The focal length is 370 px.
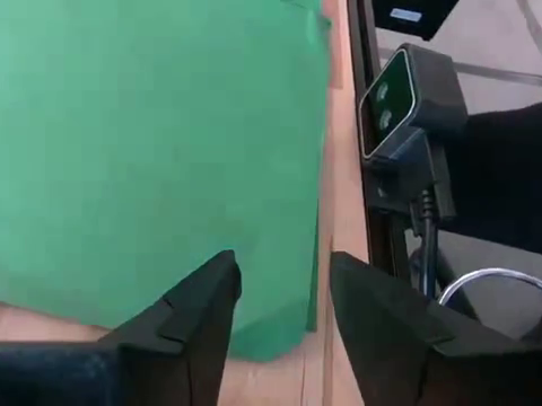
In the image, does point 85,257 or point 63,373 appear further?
point 85,257

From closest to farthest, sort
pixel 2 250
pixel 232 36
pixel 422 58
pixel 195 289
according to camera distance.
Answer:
pixel 195 289
pixel 2 250
pixel 422 58
pixel 232 36

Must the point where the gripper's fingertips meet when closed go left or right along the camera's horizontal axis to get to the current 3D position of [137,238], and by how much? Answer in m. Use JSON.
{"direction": "left", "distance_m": 0.061}

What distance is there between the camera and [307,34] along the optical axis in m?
0.25

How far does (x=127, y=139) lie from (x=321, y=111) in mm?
111

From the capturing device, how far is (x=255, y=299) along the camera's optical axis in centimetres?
15.4

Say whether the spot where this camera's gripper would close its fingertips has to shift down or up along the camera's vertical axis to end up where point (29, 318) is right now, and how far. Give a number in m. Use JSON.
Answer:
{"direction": "down", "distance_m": 0.024}

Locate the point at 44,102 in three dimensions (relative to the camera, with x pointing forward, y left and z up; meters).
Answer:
(0.178, 0.115, 0.051)

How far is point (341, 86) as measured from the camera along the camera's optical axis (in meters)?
0.24

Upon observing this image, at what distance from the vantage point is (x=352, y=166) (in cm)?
20.5

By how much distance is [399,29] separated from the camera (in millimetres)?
598

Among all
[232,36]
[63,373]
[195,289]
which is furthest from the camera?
[232,36]

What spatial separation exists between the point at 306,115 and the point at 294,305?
4.35 inches

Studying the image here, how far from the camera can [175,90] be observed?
20.1 centimetres

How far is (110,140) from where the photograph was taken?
175 mm

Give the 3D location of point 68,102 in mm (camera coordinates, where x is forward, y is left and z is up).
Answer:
(181, 104, 52)

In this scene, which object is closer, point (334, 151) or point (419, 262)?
point (419, 262)

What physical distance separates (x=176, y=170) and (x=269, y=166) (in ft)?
0.15

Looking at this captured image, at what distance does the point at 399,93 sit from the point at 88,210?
5.98 inches

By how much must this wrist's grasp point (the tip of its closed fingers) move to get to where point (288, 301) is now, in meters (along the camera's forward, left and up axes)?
(0.047, -0.005, -0.022)

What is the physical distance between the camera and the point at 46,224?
0.15 m

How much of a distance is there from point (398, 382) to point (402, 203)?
0.13 metres

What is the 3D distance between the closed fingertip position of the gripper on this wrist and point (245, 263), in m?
0.05

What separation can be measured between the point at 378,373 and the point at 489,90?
1.96 meters

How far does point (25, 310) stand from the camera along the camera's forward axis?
133 millimetres

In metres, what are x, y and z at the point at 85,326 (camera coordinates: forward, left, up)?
(0.135, 0.071, -0.048)

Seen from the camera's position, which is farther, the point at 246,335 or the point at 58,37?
the point at 58,37
